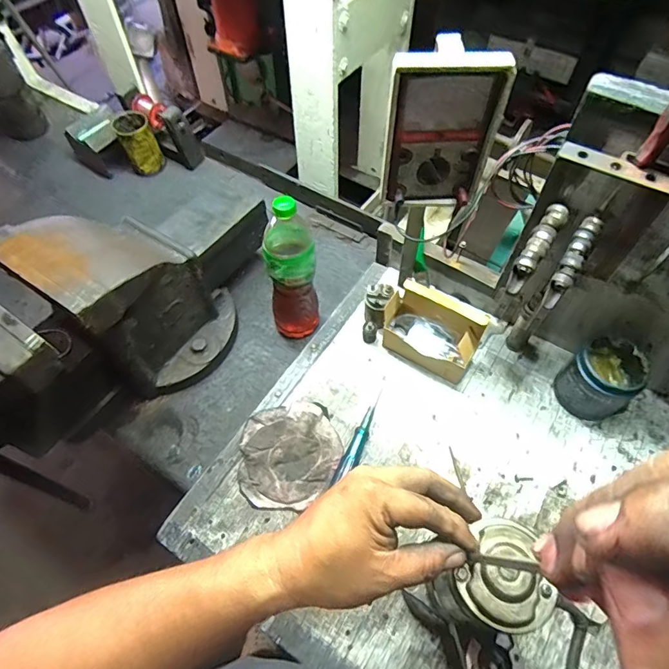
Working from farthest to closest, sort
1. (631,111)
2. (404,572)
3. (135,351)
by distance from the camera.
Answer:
1. (135,351)
2. (631,111)
3. (404,572)

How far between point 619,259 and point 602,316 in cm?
13.8

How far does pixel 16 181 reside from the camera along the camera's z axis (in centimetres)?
99.4

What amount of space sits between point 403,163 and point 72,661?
1.816ft

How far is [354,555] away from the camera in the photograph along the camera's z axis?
0.298 m

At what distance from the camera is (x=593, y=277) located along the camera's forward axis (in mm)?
579

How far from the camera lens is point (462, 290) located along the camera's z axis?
784 millimetres

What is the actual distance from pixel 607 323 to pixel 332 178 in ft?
2.206

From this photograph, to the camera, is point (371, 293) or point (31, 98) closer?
point (371, 293)

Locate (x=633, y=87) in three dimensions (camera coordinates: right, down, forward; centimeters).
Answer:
(28.8, -23.8, 43.0)

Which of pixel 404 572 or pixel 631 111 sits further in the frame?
pixel 631 111

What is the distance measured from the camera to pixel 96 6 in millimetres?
1133

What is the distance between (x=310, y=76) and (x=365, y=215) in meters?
0.295

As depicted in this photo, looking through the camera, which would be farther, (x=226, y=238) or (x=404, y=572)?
(x=226, y=238)

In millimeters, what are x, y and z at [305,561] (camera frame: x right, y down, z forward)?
(-20, 156, 306)

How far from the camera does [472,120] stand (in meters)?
0.499

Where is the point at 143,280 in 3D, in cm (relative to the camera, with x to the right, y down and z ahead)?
(-24.7, -7.0, 57.6)

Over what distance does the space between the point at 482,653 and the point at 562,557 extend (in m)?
0.322

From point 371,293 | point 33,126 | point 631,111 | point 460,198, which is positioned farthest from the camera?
point 33,126

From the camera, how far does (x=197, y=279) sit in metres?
0.682

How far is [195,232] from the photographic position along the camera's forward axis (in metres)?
0.734

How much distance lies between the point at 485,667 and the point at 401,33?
1.138 metres

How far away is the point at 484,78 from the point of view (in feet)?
1.519
